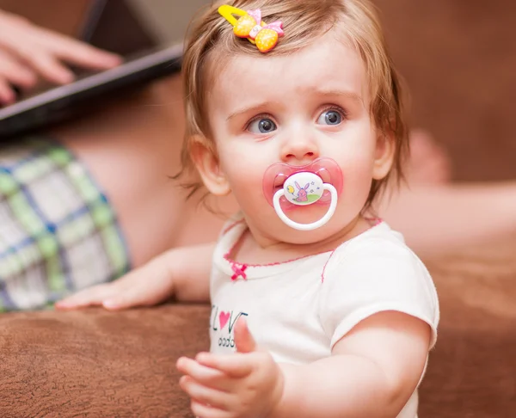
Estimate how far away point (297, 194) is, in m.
0.775
